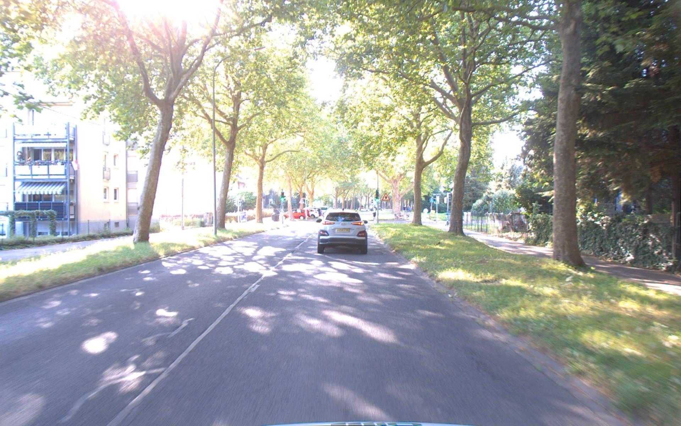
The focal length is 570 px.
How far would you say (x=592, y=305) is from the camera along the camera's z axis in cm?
808

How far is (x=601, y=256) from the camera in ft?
76.3

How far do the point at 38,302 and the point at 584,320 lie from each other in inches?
321

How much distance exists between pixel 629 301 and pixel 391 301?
3653 millimetres

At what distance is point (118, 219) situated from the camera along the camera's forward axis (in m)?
49.0

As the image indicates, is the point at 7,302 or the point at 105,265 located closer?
the point at 7,302

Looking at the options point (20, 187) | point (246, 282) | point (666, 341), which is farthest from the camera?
point (20, 187)

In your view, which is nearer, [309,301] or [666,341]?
[666,341]

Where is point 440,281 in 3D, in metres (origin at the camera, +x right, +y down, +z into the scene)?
(2.04, 1.48, 12.37)

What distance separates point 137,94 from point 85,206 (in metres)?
21.7

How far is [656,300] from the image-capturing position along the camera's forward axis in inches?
337

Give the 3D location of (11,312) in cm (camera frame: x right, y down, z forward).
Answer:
(-486, 142, 832)

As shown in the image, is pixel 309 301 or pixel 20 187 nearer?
pixel 309 301

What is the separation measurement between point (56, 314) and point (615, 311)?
25.4 feet

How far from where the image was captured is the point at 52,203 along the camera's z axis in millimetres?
40682

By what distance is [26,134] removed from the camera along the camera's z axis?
40.9 m

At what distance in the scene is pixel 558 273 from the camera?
12.3 m

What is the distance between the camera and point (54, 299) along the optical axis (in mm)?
9520

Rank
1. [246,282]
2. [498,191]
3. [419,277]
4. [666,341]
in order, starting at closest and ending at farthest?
[666,341] < [246,282] < [419,277] < [498,191]

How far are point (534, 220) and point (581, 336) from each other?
2662cm

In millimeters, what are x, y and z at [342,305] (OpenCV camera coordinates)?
(-52, 1471, 9215)

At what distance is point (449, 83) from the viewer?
28.7m

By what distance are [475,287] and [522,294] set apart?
4.53 ft
